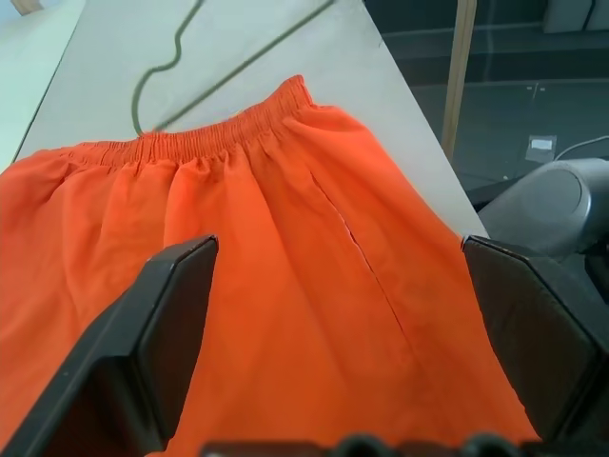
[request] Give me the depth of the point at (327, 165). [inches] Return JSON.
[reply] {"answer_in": 9.4}
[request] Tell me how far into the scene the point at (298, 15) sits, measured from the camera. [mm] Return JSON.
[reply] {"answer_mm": 422}
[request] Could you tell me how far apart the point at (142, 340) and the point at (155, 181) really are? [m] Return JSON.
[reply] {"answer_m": 0.224}
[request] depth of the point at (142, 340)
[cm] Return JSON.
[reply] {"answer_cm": 6.1}
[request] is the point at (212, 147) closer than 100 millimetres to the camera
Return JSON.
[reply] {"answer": false}
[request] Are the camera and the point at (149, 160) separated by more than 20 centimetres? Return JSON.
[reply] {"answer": true}
